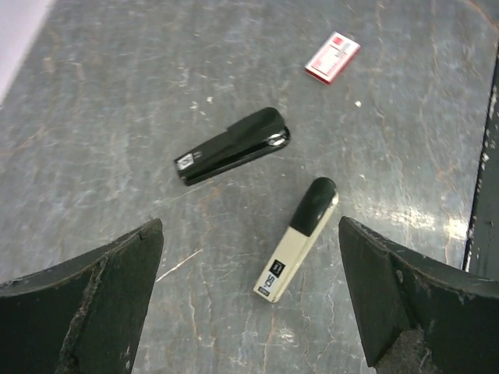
Should the TCP slide left or right to align with the white label at (x=185, y=161)?
left
hmm, the stapler at (x=260, y=134)... left of my hand or right?
right
depth of the white label at (x=185, y=161)
37.6 centimetres
